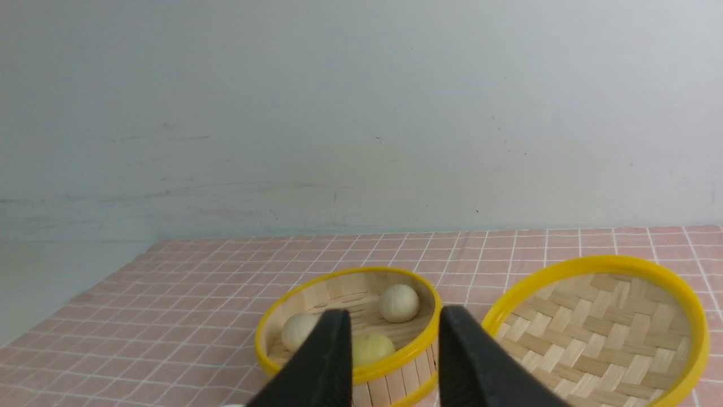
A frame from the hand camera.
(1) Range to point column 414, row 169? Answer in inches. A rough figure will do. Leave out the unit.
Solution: 35
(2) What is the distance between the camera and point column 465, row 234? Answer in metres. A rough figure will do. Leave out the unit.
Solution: 0.90
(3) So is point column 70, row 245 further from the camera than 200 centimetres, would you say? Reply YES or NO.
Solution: NO
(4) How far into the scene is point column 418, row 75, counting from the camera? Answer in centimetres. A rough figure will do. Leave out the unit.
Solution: 82
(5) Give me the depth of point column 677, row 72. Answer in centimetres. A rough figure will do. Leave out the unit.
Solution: 70
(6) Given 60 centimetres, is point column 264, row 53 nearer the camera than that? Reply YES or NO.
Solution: NO
